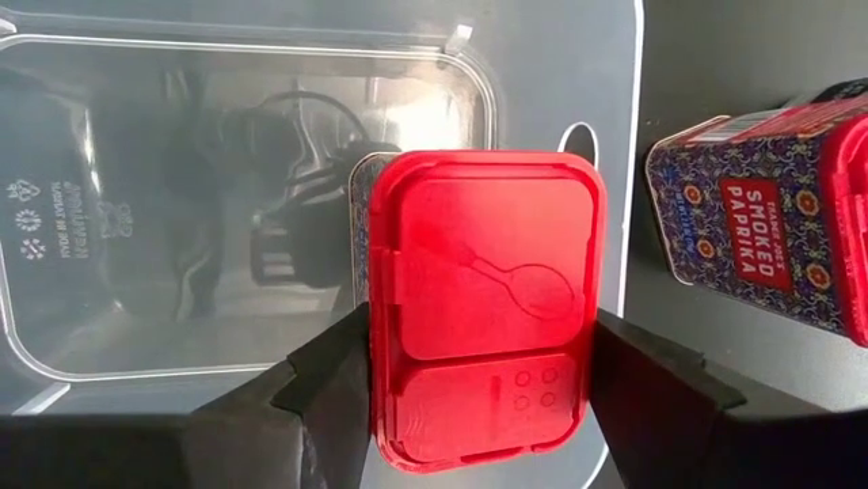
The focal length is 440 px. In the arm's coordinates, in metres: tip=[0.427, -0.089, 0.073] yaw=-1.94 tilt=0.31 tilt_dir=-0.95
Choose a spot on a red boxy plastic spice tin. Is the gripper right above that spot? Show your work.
Red boxy plastic spice tin: at (490, 216)
Where the gripper would land: (478, 321)
Offset right in the picture: about -0.005 m (measured in the arm's xy plane; from this camera angle, the point appears right of the landing spot)
Offset up in the picture: about 0.026 m
Picture right, in the arm's axes = (cos(yaw), sin(yaw)) = (cos(-1.94), sin(-1.94)) = (-0.361, -0.933)
Picture up, in the arm's axes = (-sin(yaw), cos(yaw)) = (0.933, -0.361)
Move = offset right * picture right + offset up * picture up = -0.005 * (-0.361, -0.933) + 0.026 * (0.933, -0.361) = (0.026, -0.005) m
Goal = tip + move = (0.427, -0.089) + (0.026, -0.005) = (0.453, -0.094) m
Distance to move = sqrt(0.026^2 + (-0.005)^2) = 0.026 m
Lined up (within 0.02 m)? 0.026 >= 0.02, so no
